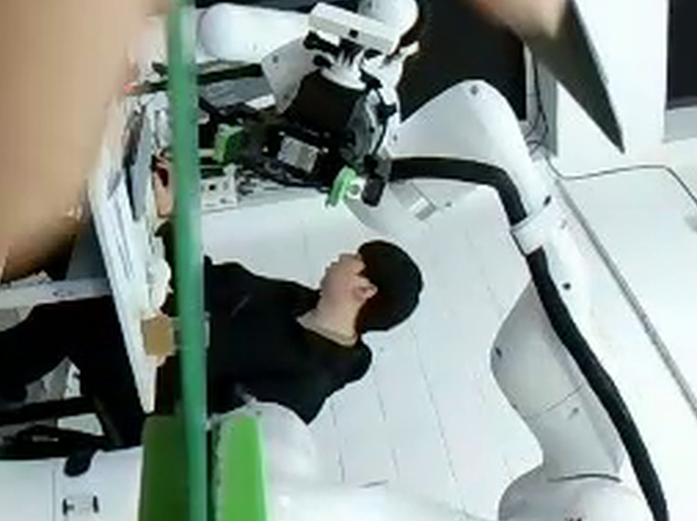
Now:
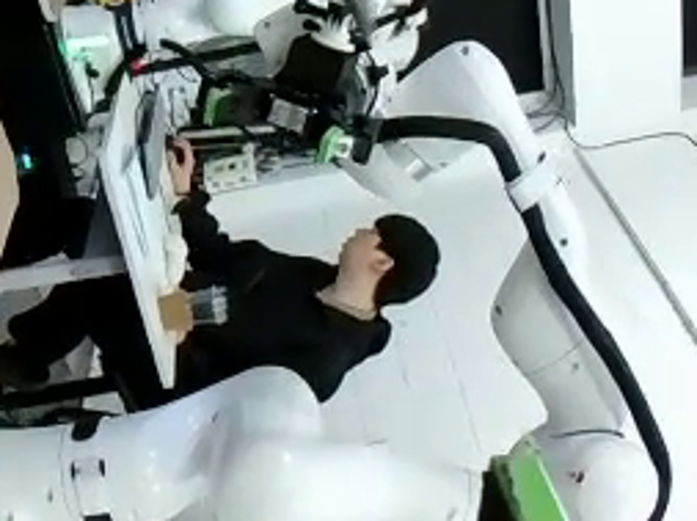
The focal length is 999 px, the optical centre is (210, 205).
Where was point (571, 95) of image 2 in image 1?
[554, 124]
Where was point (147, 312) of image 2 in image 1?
[130, 336]
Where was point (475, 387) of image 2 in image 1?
[452, 416]
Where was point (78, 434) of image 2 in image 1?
[71, 469]
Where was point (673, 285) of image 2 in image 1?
[652, 318]
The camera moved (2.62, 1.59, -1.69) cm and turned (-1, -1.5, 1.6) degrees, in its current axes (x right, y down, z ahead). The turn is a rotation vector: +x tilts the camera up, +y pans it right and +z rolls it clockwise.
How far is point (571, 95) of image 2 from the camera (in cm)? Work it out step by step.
Same point in image 1: (554, 124)
Lens distortion: too large to triangulate
Depth by eye ≈ 481.5 cm
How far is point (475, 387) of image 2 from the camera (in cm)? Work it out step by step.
Same point in image 1: (452, 416)
Lens distortion: too large to triangulate
Depth by eye ≈ 375.3 cm
